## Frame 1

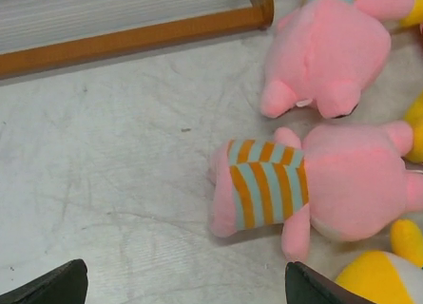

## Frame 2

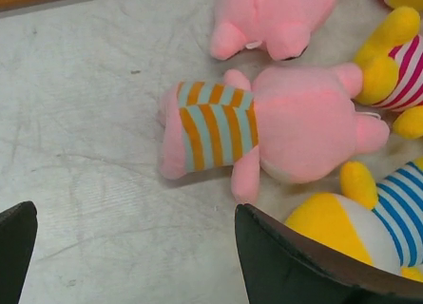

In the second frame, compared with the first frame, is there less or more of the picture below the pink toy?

More.

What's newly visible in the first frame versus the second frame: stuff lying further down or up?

Up.

